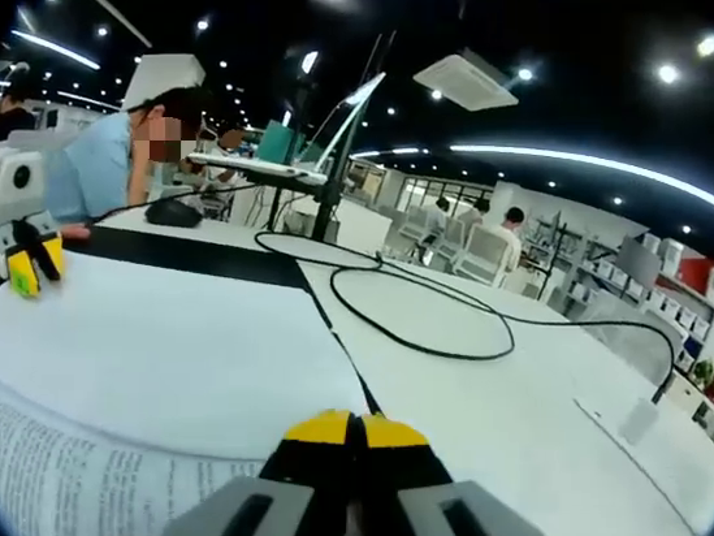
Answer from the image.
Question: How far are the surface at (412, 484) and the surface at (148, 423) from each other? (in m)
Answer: About 0.105m.

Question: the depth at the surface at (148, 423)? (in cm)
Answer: About 7.5cm.

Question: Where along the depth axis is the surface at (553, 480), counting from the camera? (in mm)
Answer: About 99mm.

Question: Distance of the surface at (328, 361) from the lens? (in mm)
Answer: About 175mm.

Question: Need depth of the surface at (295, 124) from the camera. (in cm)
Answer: About 152.0cm.

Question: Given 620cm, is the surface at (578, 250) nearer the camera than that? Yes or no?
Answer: Yes.

